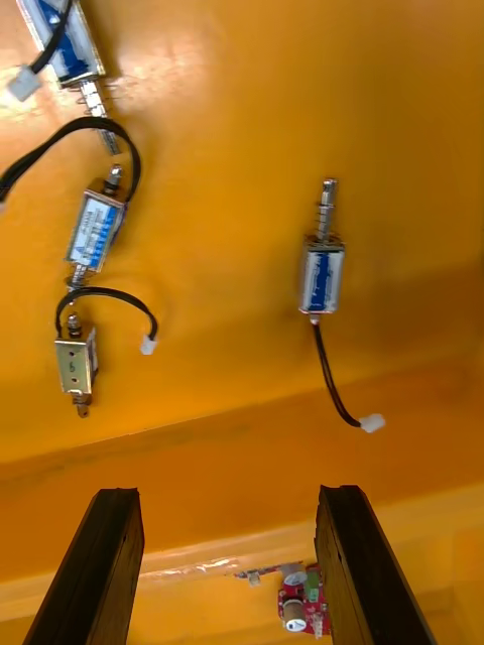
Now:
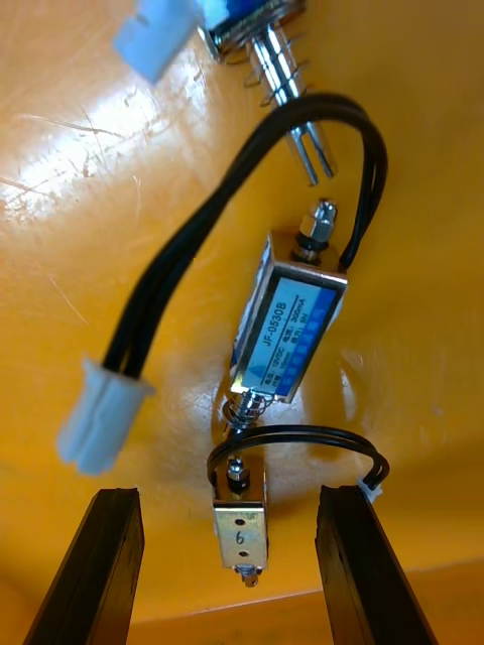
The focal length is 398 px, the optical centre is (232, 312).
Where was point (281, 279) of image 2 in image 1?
[89, 199]
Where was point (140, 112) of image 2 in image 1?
[28, 104]
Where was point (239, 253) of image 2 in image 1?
[79, 188]
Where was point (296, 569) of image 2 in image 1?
[119, 414]
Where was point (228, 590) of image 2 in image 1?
[72, 431]
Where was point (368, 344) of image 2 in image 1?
[152, 252]
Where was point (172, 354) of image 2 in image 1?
[39, 244]
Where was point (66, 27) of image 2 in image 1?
out of view
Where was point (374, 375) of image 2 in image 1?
[157, 272]
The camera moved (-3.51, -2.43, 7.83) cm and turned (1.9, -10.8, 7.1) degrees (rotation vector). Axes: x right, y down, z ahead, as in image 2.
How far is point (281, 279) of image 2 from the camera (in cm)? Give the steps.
In image 1: (89, 199)
Lens distortion: small
With the camera's turn undone = (89, 199) rotated by (-1.9, 10.8, -7.1) degrees = (159, 231)
Disparity in x = 159 - 281 = -122 px
Pixels from centre = 159 - 232 = -73 px
Depth = (focal length * move right - pixels from centre * move ahead) / disparity = (398 * (-3.51) - (-73) * 7.83) / (-122) = (-1396.98 - (-571.59)) / (-122) = -825.39 / (-122) = 6.8 cm
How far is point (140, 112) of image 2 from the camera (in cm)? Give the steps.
In image 1: (28, 104)
Lens distortion: small
With the camera's turn undone = (28, 104) rotated by (-1.9, 10.8, -7.1) degrees = (97, 155)
Disparity in x = 97 - 140 = -43 px
Pixels from centre = 97 - 232 = -135 px
Depth = (focal length * move right - pixels from centre * move ahead) / disparity = (398 * (-3.51) - (-135) * 7.83) / (-43) = (-1396.98 - (-1057.05)) / (-43) = -339.93 / (-43) = 7.9 cm
